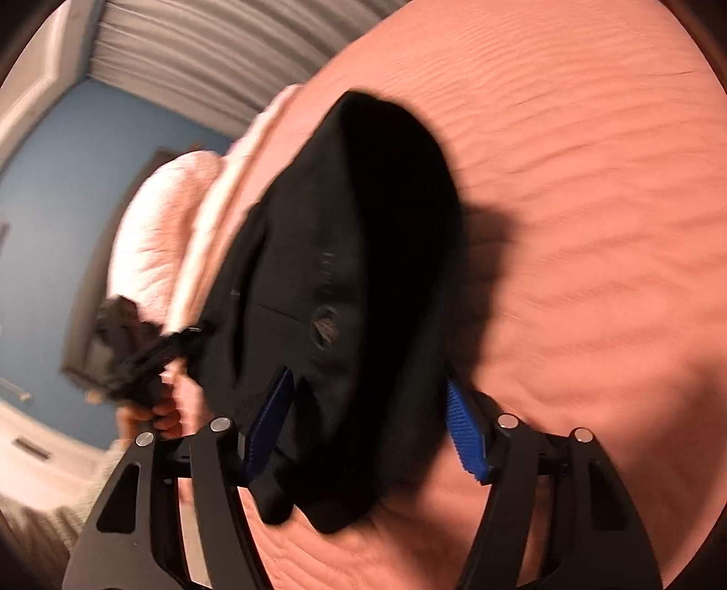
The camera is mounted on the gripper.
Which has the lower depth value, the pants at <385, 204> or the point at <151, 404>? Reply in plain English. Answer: Measured from the camera, the closer of the pants at <385, 204> and the point at <151, 404> is the pants at <385, 204>.
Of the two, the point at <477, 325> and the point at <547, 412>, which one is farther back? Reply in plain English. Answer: Comparing how far the point at <477, 325> and the point at <547, 412> are from the camera, the farther is the point at <477, 325>.
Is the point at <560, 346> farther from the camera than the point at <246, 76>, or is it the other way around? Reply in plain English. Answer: Comparing the point at <560, 346> with the point at <246, 76>, the object at greater depth is the point at <246, 76>.
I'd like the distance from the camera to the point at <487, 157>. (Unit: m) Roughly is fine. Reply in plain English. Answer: The range from the camera to the point at <487, 157> is 0.16 m.
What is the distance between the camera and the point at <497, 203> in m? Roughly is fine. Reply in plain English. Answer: From where the picture was taken, the point at <497, 203> is about 0.14 m away.
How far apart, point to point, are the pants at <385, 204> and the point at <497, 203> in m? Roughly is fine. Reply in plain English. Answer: Going straight from the pants at <385, 204> to the point at <497, 203> covers 0.08 m.
